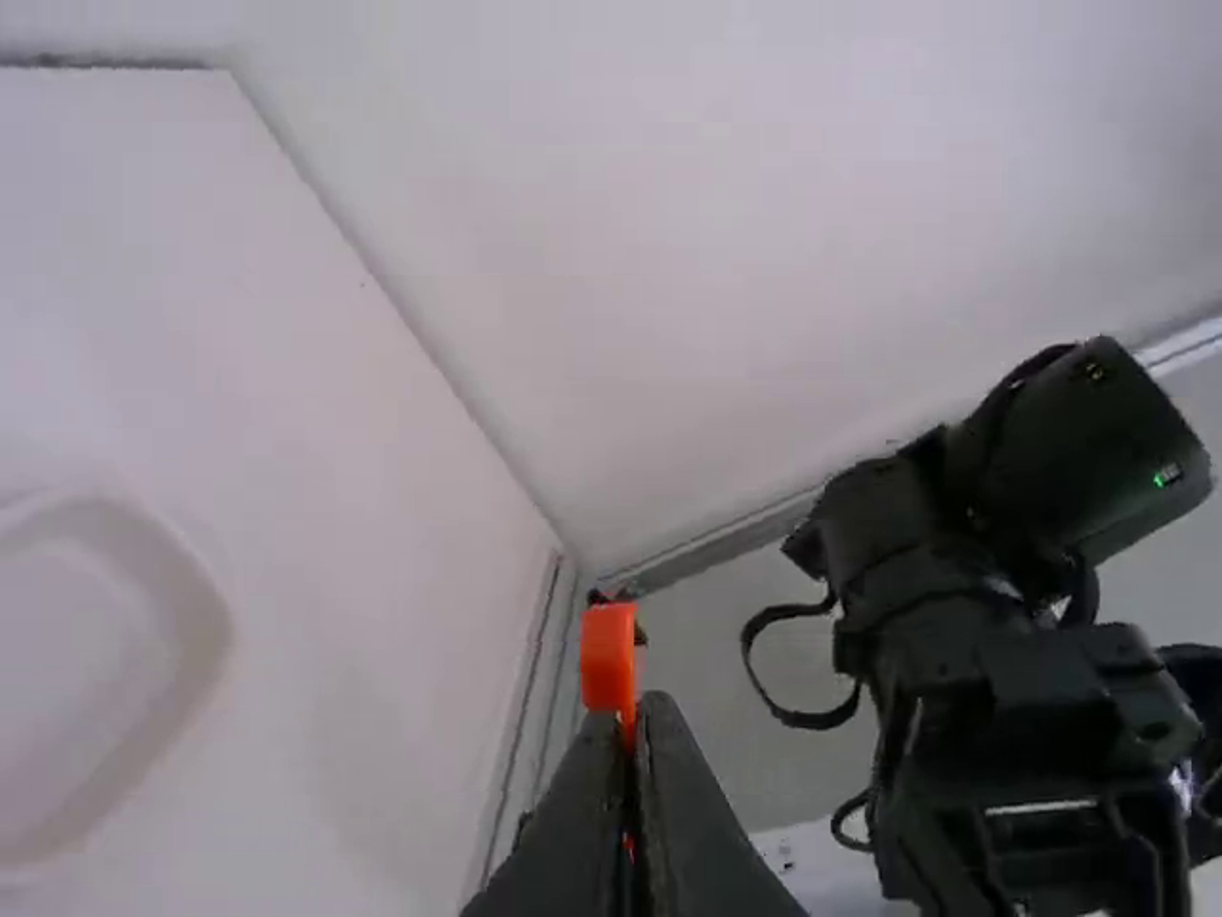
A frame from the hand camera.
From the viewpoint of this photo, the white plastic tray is 0.425 m away.
